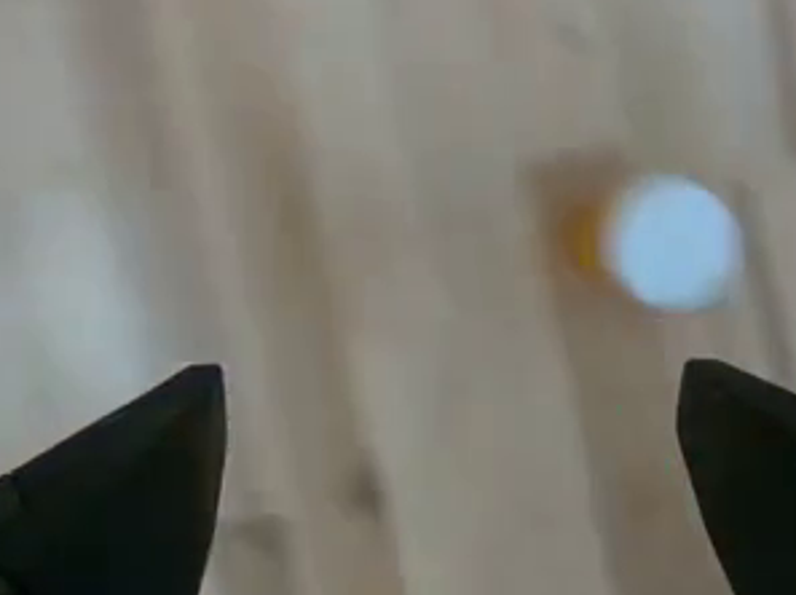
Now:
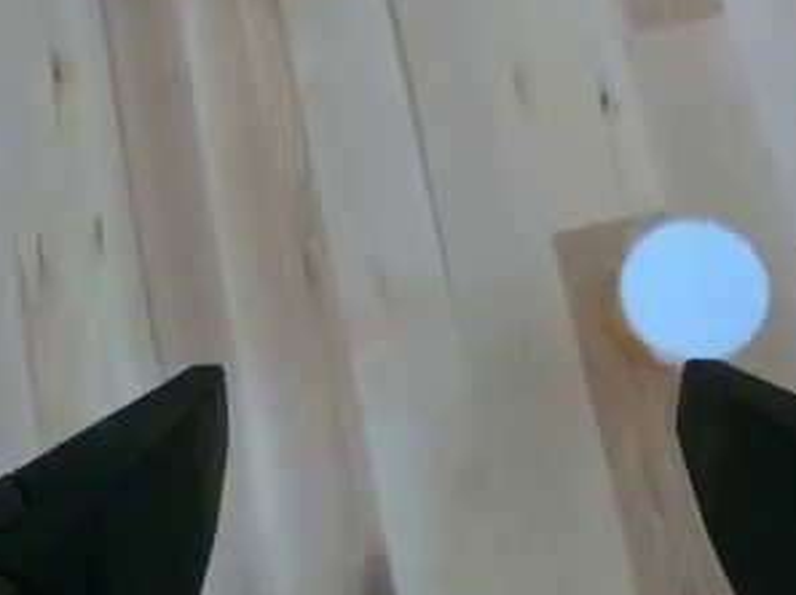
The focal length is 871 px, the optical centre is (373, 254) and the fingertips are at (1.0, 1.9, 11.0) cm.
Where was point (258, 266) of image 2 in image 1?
[238, 193]
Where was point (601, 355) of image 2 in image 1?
[562, 272]
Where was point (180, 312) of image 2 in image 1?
[157, 237]
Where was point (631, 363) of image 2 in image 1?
[588, 284]
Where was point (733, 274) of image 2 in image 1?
[707, 238]
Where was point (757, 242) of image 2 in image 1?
[717, 194]
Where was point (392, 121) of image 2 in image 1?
[367, 47]
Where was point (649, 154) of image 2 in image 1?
[608, 86]
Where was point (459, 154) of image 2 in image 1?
[432, 82]
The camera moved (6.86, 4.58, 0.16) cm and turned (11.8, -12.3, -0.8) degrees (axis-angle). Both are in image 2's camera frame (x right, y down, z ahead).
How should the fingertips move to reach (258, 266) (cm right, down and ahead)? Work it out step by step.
In image 1: (238, 193)
Lens distortion: small
With the camera's turn undone = (238, 193) rotated by (-11.8, 12.3, 0.8) degrees = (426, 373)
Parallax in x = 426 - 258 = 168 px
Pixels from centre = 426 - 373 = 53 px
Depth = (focal length * move right - pixels from centre * move ahead) / parallax = (871 * 6.86 - 53 * 0.16) / 168 = (5975.06 - 8.48) / 168 = 5966.58 / 168 = 35.5 cm
Right of the camera = (x - centre x) * depth / focal length = (258 - 373) * 35.5 / 871 = -4.7 cm
Down from the camera = (y - centre y) * depth / focal length = (266 - 254) * 35.5 / 871 = 0.5 cm
Offset = (right, down, depth) - fingertips = (-4.7, 0.5, 35.5) - (1.0, 1.9, 11.0) = (-5.7, -1.4, 24.5) cm
Between the fingers? no
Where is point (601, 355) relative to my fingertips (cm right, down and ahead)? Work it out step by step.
In image 1: (562, 272)
Lens distortion: small
With the camera's turn undone = (562, 272) rotated by (-11.8, 12.3, 0.8) degrees = (778, 468)
Parallax in x = 778 - 601 = 177 px
Pixels from centre = 778 - 373 = 405 px
Depth = (focal length * move right - pixels from centre * move ahead) / parallax = (871 * 6.86 - 405 * 0.16) / 177 = (5975.06 - 64.8) / 177 = 5910.26 / 177 = 33.4 cm
Right of the camera = (x - centre x) * depth / focal length = (601 - 373) * 33.4 / 871 = 8.7 cm
Down from the camera = (y - centre y) * depth / focal length = (355 - 254) * 33.4 / 871 = 3.9 cm
Offset = (right, down, depth) - fingertips = (8.7, 3.9, 33.4) - (1.0, 1.9, 11.0) = (7.7, 2.0, 22.4) cm
Between the fingers? no
